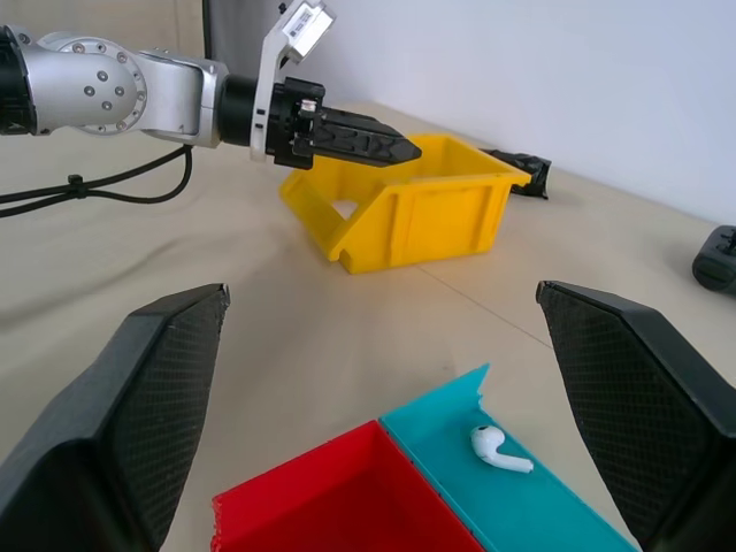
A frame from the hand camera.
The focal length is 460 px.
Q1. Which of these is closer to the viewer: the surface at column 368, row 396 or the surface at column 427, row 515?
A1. surface at column 427, row 515

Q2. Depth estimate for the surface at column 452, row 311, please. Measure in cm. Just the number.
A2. 35.9

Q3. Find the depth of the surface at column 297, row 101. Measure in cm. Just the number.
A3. 29.8

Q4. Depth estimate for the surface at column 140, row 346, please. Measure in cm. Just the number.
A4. 6.7

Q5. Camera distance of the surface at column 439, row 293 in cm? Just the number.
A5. 37.8

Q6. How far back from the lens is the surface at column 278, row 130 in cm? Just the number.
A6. 30.3

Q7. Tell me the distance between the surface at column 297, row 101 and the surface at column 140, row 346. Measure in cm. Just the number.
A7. 26.3

